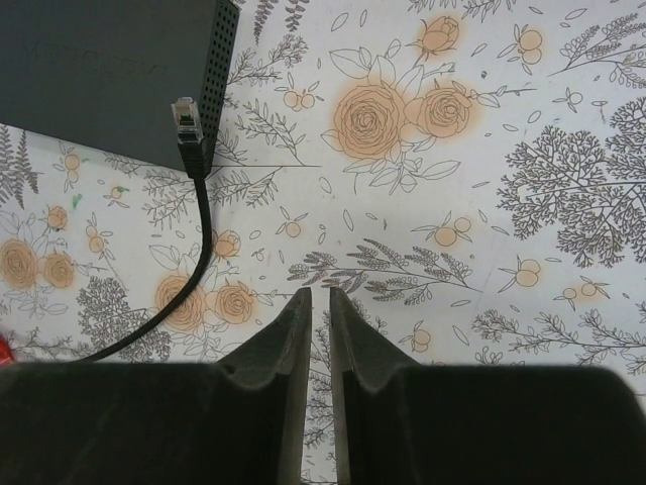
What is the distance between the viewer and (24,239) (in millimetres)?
300

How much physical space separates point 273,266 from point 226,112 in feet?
0.324

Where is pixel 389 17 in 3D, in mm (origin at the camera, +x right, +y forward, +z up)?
(35, 212, 124)

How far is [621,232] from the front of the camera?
0.643 ft

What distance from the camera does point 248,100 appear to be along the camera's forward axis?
0.784 ft

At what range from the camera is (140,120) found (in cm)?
23.1

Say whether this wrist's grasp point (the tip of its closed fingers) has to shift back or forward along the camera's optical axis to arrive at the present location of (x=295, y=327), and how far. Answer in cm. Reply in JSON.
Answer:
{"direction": "back", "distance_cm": 4.7}

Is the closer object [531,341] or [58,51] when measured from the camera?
[531,341]

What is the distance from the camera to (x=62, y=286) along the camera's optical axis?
29.6 cm

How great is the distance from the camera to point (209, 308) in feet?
0.867

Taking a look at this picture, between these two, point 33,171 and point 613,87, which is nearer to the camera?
point 613,87

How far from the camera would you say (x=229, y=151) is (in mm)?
246

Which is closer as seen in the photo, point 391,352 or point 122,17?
point 391,352

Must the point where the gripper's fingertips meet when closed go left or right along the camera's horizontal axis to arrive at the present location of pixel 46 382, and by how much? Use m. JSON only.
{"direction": "left", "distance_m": 0.022}

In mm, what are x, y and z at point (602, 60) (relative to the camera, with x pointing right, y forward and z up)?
(135, 189, 90)

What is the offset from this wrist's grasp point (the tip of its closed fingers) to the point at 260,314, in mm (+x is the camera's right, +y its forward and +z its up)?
(-39, 105, -24)

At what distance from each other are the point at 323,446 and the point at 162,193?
196 mm

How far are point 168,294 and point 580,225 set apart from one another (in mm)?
252

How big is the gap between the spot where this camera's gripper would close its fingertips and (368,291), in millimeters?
90

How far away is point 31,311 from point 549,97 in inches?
15.01

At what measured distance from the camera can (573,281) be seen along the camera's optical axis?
20.4 cm

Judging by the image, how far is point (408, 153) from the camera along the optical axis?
0.218m

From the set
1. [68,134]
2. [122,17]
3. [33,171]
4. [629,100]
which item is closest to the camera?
[629,100]

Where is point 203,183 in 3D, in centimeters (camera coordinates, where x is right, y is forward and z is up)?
(-7.1, 23.5, 3.8)

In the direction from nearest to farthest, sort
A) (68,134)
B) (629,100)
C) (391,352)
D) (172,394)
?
(172,394) → (391,352) → (629,100) → (68,134)

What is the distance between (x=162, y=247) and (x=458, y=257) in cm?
19.1

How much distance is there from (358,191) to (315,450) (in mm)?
168
